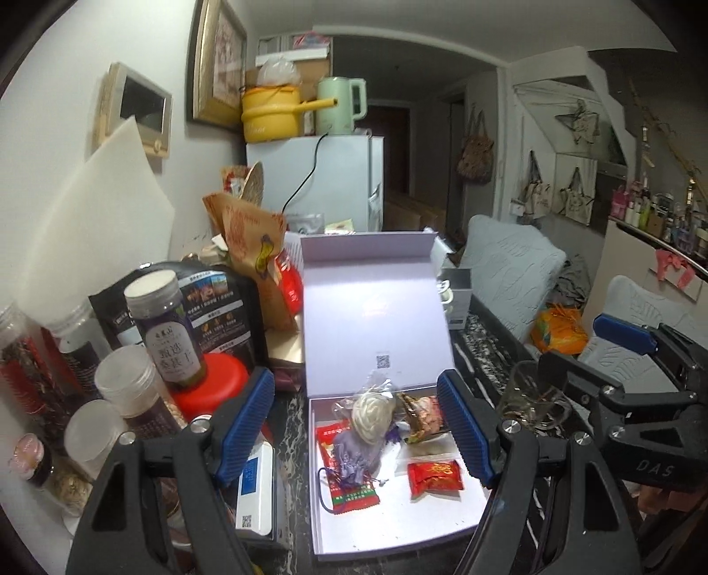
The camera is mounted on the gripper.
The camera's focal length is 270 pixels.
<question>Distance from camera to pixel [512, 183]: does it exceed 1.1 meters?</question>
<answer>yes</answer>
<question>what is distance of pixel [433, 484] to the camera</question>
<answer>0.27 meters</answer>
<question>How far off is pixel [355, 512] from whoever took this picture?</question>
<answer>0.25 meters</answer>
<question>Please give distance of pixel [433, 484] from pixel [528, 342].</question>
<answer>1.49 meters</answer>
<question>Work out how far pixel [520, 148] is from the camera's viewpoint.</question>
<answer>1.51 meters</answer>
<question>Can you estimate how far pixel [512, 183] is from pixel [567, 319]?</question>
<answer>1.05 meters</answer>
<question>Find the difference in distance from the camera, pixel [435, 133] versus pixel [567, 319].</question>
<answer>1.59 meters</answer>
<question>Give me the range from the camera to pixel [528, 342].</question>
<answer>1.39 meters</answer>
